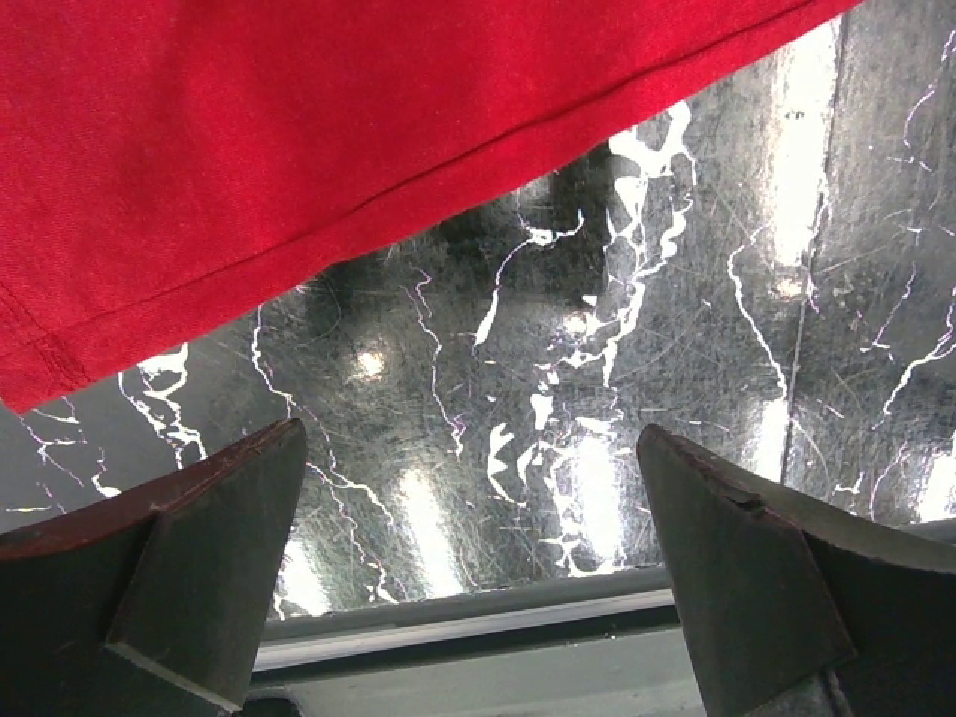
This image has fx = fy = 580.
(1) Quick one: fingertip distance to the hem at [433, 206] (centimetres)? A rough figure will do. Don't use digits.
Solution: Six centimetres
